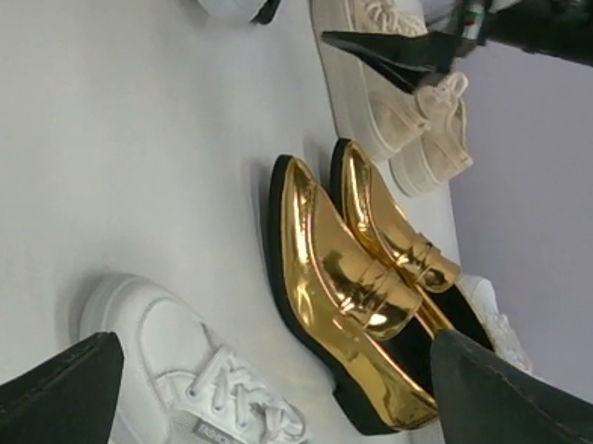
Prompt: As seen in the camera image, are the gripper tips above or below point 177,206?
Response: below

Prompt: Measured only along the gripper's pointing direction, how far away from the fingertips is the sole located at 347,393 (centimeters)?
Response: about 19.0 cm

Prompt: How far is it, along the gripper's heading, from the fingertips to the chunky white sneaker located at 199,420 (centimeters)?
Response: about 8.2 cm

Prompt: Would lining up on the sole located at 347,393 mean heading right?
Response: yes

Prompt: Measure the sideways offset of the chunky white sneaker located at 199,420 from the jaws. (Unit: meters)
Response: 0.045 m left

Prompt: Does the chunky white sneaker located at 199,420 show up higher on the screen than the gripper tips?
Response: no

